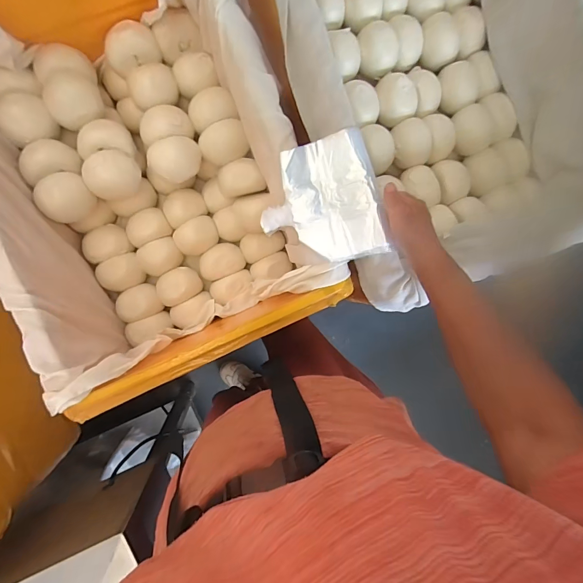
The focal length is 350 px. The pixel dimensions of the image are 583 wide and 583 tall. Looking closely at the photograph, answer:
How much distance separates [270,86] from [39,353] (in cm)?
47.9

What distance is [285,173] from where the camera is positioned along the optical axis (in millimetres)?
498

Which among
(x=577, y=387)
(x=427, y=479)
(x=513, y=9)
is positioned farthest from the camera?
(x=577, y=387)

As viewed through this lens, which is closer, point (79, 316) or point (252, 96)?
point (252, 96)

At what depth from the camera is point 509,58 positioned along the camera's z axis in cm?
64.6

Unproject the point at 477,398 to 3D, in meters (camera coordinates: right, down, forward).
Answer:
(0.180, 0.104, 0.344)

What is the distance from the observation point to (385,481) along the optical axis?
0.23m

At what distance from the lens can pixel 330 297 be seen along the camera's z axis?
0.53 meters

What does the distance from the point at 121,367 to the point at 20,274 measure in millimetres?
176

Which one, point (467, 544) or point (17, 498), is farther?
point (17, 498)

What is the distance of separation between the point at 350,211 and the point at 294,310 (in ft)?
0.53

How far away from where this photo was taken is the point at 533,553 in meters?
0.17

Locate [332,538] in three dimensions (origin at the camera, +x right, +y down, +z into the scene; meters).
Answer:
(0.024, 0.143, 0.205)

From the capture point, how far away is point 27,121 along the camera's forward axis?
567mm

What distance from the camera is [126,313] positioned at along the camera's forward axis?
2.142 feet

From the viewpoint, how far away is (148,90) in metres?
0.59

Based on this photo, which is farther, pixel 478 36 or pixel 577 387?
pixel 577 387

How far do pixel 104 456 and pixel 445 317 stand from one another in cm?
101.7

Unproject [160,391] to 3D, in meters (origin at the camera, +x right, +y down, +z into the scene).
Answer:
(-0.399, 0.305, 1.077)

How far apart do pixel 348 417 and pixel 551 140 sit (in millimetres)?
613

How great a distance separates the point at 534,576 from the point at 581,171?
0.63 m

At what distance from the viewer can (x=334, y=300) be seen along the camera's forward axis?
1.749ft

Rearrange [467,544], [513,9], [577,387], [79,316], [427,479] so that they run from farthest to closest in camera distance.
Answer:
[577,387] > [513,9] > [79,316] > [427,479] > [467,544]
